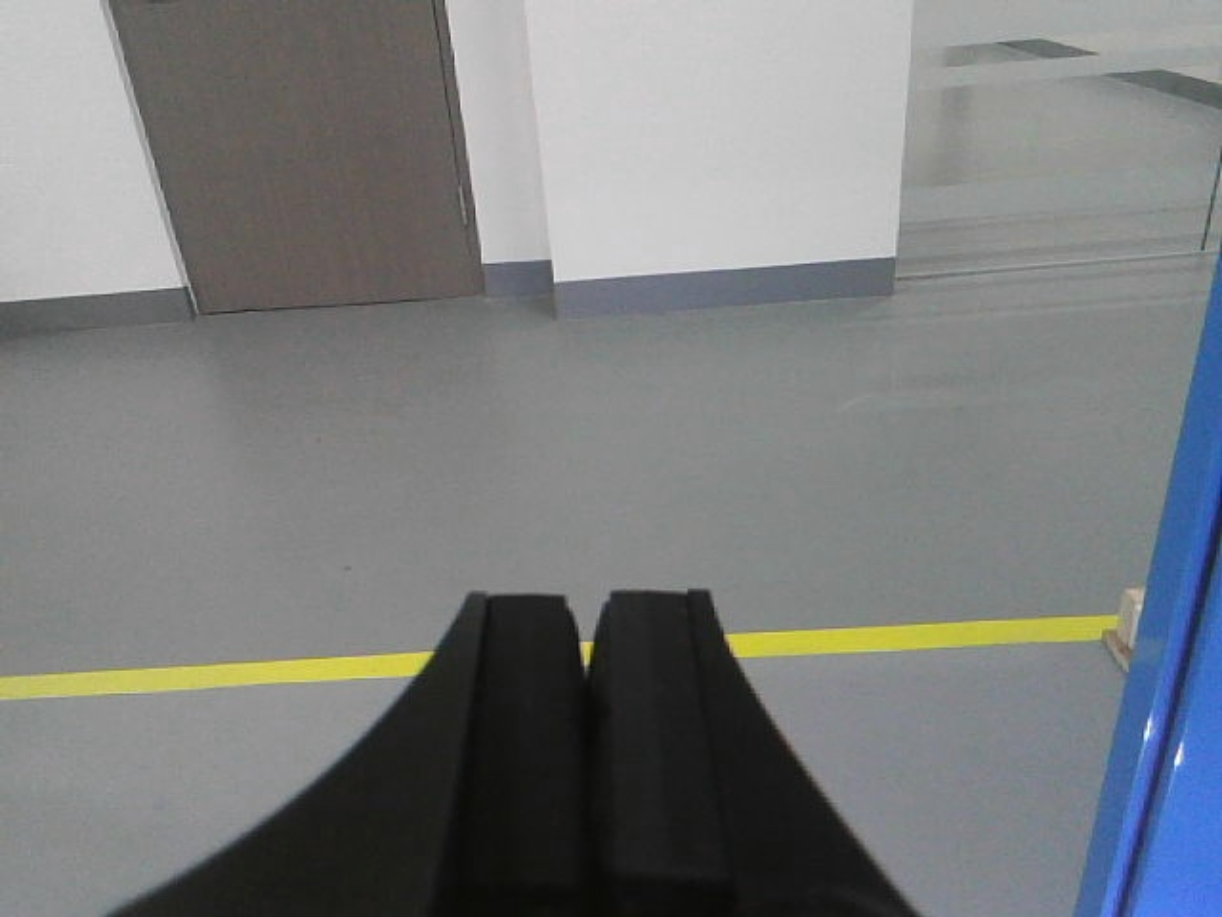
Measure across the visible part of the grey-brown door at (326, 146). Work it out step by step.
Real size: about 89.4 cm
Edge pixels: (153, 159), (462, 136)
Size in pixels = sqrt((462 - 153)^2 + (159 - 136)^2) = 310 px
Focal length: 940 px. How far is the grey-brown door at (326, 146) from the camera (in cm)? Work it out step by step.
Depth = focal length * real size / size in pixels = 940 * 89.4 / 310 = 271.1 cm
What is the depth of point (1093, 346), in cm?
219.4
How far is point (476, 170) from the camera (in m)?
2.726
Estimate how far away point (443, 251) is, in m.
2.837
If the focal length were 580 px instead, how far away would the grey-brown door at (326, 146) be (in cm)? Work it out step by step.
Depth = focal length * real size / size in pixels = 580 * 89.4 / 310 = 167.3 cm
